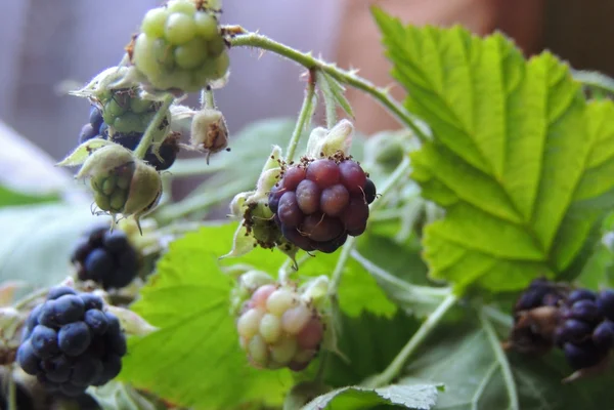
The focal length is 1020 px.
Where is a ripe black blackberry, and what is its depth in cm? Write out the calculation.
Location: (72, 342)
Endpoints: (22, 337), (126, 349)
Apparent span = √((126 - 22)² + (349 - 337)²) = 105 px
Physical span ≈ 1.6 cm
Depth = focal length × physical span / apparent span = 1020 × 1.6 / 105 = 15.5 cm
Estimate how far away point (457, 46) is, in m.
0.190
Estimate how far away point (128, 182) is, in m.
0.133
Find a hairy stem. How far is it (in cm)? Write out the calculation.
Location: (333, 72)
Endpoints: (234, 27), (427, 137)
Apparent span = √((427 - 234)² + (137 - 27)²) = 222 px
Physical span ≈ 3.3 cm
Depth = focal length × physical span / apparent span = 1020 × 3.3 / 222 = 15.2 cm
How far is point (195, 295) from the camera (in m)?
0.188
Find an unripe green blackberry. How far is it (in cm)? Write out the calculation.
Location: (279, 328)
Endpoints: (251, 297), (310, 360)
Apparent span = √((310 - 251)² + (360 - 297)²) = 86 px
Physical span ≈ 1.4 cm
Depth = focal length × physical span / apparent span = 1020 × 1.4 / 86 = 16.6 cm
